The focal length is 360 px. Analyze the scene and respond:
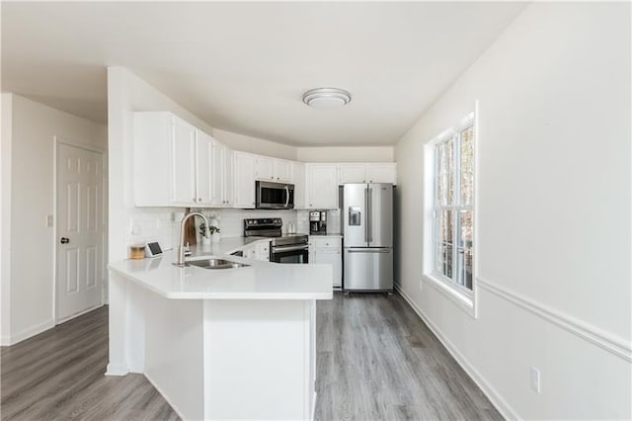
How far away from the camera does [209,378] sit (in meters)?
1.97

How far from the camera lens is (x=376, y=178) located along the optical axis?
19.5 ft

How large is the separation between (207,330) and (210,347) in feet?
0.31

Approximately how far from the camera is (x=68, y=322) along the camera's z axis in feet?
13.3

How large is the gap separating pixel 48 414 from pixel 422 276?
3.53 metres

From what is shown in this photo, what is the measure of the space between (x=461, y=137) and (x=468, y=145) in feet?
0.53

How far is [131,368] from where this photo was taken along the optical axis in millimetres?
2789

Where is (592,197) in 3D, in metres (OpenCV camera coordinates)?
(1.16, -0.06, 1.49)

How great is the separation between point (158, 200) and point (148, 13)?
1.41m

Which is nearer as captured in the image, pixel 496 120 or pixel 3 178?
pixel 496 120

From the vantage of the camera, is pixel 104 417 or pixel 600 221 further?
pixel 104 417

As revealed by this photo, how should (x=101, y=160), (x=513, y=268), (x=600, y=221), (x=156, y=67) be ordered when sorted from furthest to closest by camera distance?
(x=101, y=160) → (x=156, y=67) → (x=513, y=268) → (x=600, y=221)

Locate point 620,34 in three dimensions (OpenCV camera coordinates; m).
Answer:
(1.16, -0.67, 1.36)

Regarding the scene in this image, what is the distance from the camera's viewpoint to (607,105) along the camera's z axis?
1.42m

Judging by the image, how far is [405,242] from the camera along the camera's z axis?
521 cm

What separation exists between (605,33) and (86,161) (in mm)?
5093

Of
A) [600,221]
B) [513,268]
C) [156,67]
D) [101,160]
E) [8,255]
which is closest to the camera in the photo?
[600,221]

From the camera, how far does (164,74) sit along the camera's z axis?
2.96m

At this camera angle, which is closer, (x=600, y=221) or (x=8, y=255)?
(x=600, y=221)

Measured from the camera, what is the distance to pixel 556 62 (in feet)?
5.65

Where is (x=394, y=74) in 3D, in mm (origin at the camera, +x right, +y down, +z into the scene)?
(649, -1123, 2943)

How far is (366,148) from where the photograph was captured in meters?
6.24

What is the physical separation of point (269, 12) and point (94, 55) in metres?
1.48
